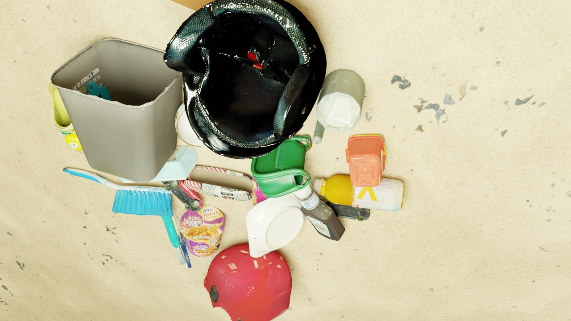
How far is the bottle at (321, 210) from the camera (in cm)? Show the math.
Edge pixels: (300, 189), (339, 239)
Actual size across the line of sight ~ 13.9 cm
Apparent size = sqrt((339 - 300)**2 + (239 - 189)**2) = 63 px
Focal length ~ 410 px
Distance from the camera = focal length * actual size / apparent size = 410 * 13.9 / 63 = 90.5 cm
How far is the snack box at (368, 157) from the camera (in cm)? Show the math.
Edge pixels: (365, 134), (365, 187)
Actual size across the line of sight ~ 10.7 cm
Apparent size = 187 - 134 = 53 px
Distance from the camera = focal length * actual size / apparent size = 410 * 10.7 / 53 = 82.8 cm
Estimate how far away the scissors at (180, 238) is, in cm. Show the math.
Edge pixels: (173, 215), (189, 267)
Actual size across the line of sight ~ 14.4 cm
Apparent size = sqrt((189 - 173)**2 + (267 - 215)**2) = 54 px
Distance from the camera = focal length * actual size / apparent size = 410 * 14.4 / 54 = 109.3 cm
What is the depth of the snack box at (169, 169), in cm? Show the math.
Edge pixels: (124, 183), (191, 146)
Actual size across the line of sight ~ 17.7 cm
Apparent size = sqrt((191 - 124)**2 + (183 - 146)**2) = 77 px
Distance from the camera = focal length * actual size / apparent size = 410 * 17.7 / 77 = 94.2 cm
